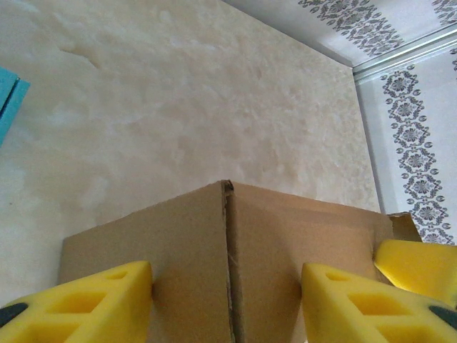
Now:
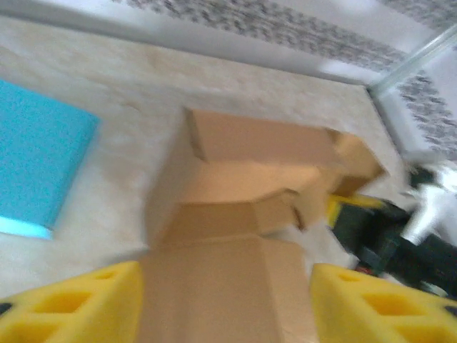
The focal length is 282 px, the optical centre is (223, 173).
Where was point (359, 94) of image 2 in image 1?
[347, 78]
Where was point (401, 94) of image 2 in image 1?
[384, 86]
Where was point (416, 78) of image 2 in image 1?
[404, 73]
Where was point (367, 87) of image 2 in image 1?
[353, 70]
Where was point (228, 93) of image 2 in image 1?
[225, 56]
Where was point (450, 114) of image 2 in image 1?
[425, 121]
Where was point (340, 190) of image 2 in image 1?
moved
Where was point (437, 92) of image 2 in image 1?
[419, 94]
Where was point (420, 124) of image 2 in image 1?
[395, 123]
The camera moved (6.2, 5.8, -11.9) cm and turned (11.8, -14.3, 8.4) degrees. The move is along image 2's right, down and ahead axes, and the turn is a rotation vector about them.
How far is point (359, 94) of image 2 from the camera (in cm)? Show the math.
Match in image 1: (347, 78)
Lens distortion: small
With the camera's turn undone = (347, 78) rotated by (-11.8, 14.3, -8.4) degrees = (419, 107)
Shift in x = 419 - 359 = 60 px
Pixels from centre = 419 - 223 = 196 px
Depth = (focal length * move right - pixels from centre * move ahead) / shift = (282 * 6.2 - 196 * (-11.9)) / 60 = (1748.4 - (-2332.4)) / 60 = 4080.8 / 60 = 68.0 cm
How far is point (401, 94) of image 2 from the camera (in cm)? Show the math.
Match in image 1: (384, 86)
Lens distortion: small
With the camera's turn undone = (384, 86) rotated by (-11.8, 14.3, -8.4) degrees = (468, 106)
Shift in x = 468 - 401 = 67 px
Pixels from centre = 468 - 223 = 245 px
Depth = (focal length * move right - pixels from centre * move ahead) / shift = (282 * 6.2 - 245 * (-11.9)) / 67 = (1748.4 - (-2915.5)) / 67 = 4663.9 / 67 = 69.6 cm
